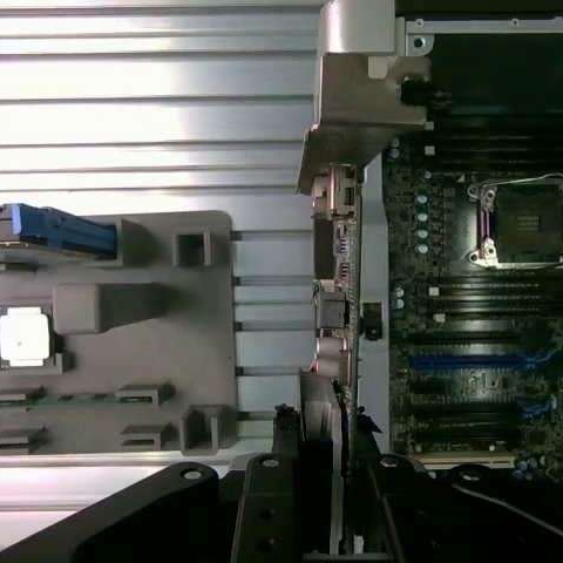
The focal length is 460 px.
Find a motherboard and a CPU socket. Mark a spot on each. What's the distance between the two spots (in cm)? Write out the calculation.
Motherboard: at (534, 264), depth ≈ 38.6 cm
CPU socket: at (527, 229), depth ≈ 38.5 cm
Difference in the image plane ≈ 3.0 cm
Depth difference = 38.6 - 38.5 = 0.1 cm
Straight-line distance = √(difference in the image plane² + depth difference²) = √(3.0² + 0.1²) = 3.0 cm
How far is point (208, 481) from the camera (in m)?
0.10
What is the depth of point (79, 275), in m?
0.40
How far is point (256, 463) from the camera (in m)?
0.11
